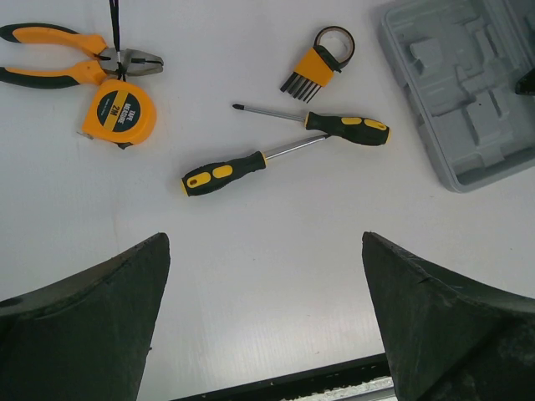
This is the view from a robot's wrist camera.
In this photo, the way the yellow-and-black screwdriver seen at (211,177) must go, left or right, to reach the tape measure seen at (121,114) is left.
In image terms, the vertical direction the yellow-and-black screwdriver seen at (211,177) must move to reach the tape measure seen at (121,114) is up.
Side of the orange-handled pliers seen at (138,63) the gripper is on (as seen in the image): right
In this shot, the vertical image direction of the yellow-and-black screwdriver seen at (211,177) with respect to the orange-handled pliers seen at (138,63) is down.
